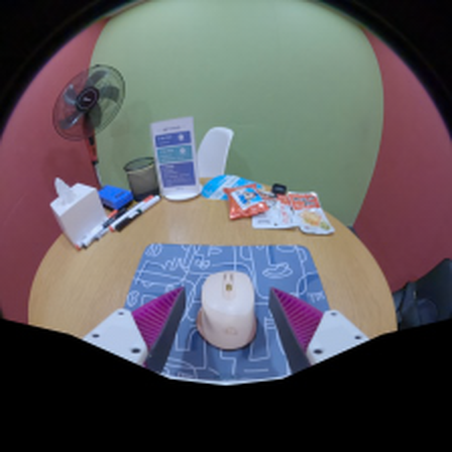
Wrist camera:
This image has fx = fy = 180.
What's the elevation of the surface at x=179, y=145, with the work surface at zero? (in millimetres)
136 millimeters
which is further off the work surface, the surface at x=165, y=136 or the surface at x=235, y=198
The surface at x=165, y=136
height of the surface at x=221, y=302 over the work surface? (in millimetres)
46 millimeters
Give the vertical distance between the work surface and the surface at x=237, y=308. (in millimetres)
44 millimeters
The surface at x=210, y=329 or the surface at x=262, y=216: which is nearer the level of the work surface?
The surface at x=262, y=216
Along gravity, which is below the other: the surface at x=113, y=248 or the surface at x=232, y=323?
The surface at x=113, y=248
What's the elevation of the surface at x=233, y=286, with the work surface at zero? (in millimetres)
44 millimeters
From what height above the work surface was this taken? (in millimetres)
229 millimeters
